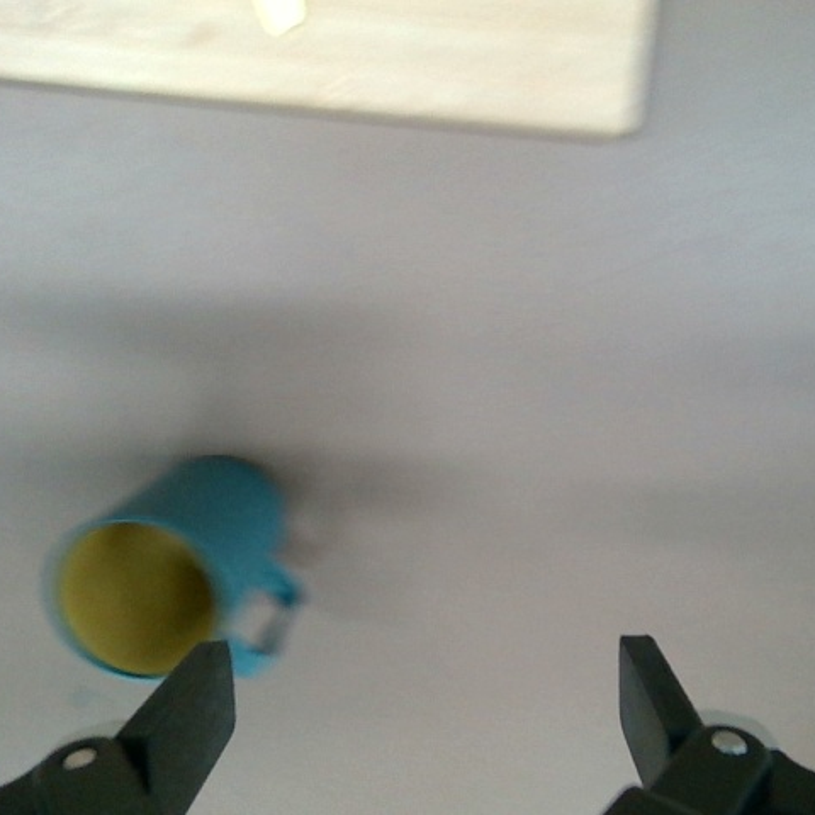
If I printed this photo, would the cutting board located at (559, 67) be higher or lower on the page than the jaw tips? higher
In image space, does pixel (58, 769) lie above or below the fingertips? below
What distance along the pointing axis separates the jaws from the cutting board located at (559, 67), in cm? 17.2
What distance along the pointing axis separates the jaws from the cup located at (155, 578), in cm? 17.3
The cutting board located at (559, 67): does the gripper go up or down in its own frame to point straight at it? up
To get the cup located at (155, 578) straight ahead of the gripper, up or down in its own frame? down
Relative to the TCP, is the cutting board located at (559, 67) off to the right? yes
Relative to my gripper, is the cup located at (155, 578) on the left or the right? left
